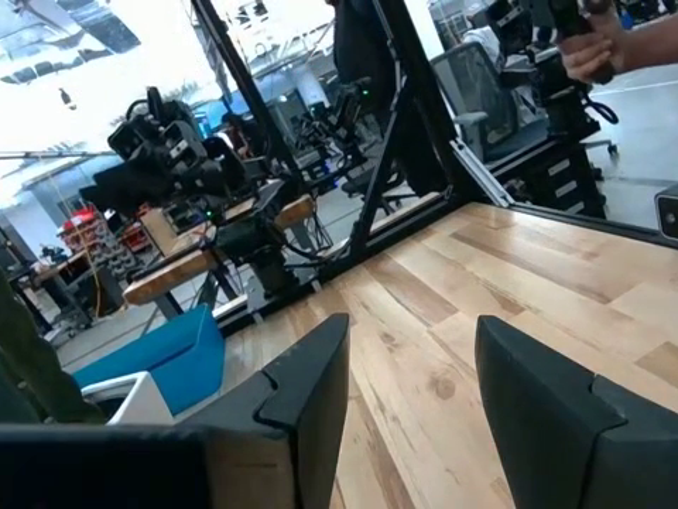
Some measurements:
> The spot at pixel x=82, y=143 is how far from the camera, in millimetres? Leave out the unit.
4280
> What's the depth to the spot at pixel x=591, y=480, in millimetres? Leave out the unit.
59
> Tell me the distance from the viewpoint to the spot at pixel x=521, y=461. Give it in millimetres. Leave out the unit.
79
> Distance from camera to the spot at pixel x=20, y=313: does it exceed 710 mm? (yes/no)
No
> Work out how much farther the spot at pixel x=76, y=102 lies from the camera than the spot at pixel x=404, y=283 does. Give it in millimetres. Leave out the unit.
3568
> Measure how far the spot at pixel x=20, y=313 and the spot at pixel x=82, y=143 are from each other. Give it in millimetres. Leave out the unit.
4596
